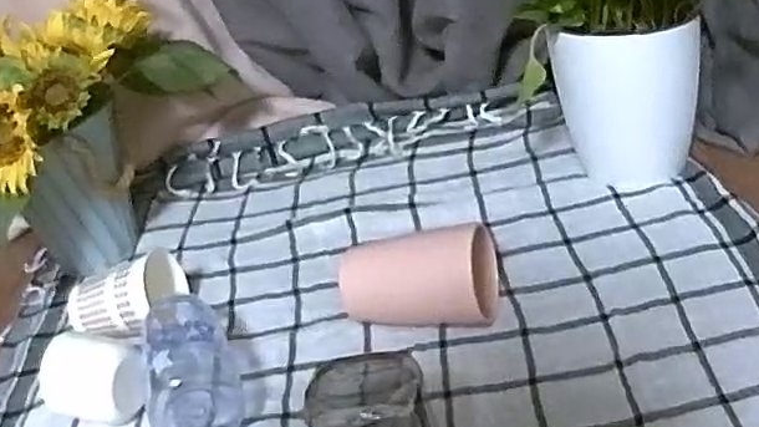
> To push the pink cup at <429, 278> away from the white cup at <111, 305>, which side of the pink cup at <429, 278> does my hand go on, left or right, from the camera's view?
left
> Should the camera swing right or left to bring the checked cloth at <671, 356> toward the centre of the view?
right
